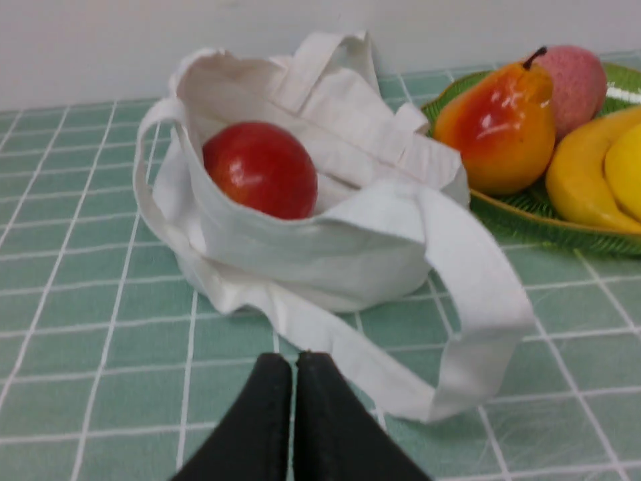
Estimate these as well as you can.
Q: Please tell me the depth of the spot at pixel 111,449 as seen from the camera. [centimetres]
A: 27.8 cm
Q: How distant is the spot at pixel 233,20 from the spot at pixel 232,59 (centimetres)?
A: 19.8 cm
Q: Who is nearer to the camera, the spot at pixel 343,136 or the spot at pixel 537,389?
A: the spot at pixel 537,389
